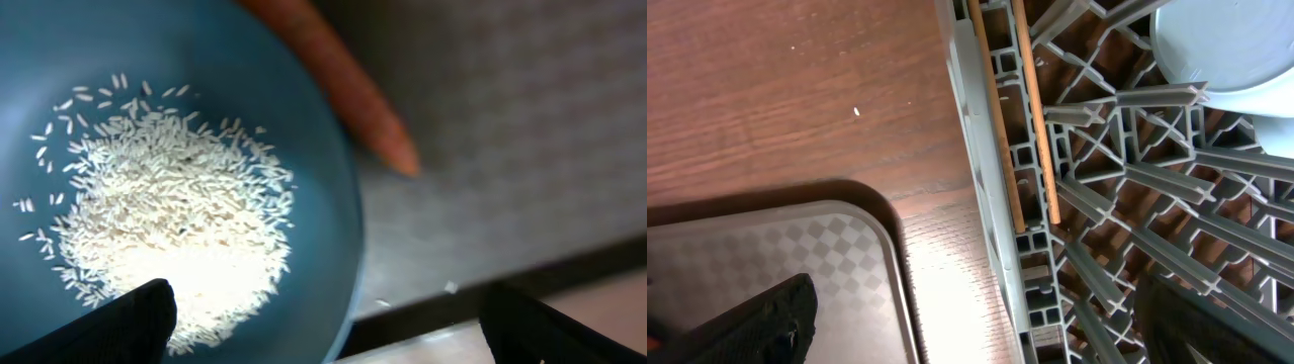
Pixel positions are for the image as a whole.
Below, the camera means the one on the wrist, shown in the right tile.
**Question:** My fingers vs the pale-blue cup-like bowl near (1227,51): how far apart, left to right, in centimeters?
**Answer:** 12.6 centimeters right

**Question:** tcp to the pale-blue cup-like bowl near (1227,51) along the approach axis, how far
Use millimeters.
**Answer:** roughly 99 millimeters

